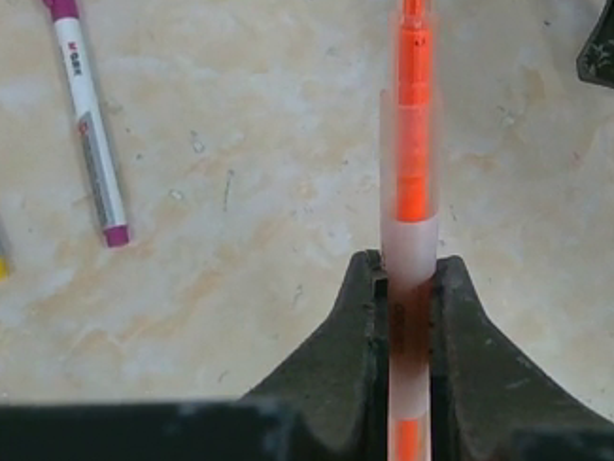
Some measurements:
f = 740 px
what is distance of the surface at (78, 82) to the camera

322 millimeters.

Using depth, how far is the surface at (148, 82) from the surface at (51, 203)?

66 millimeters.

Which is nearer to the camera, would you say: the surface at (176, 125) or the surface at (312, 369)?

The surface at (312, 369).

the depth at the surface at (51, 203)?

324 millimeters.

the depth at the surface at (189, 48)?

343 millimeters.

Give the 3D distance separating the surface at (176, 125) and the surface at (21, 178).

66 millimeters.

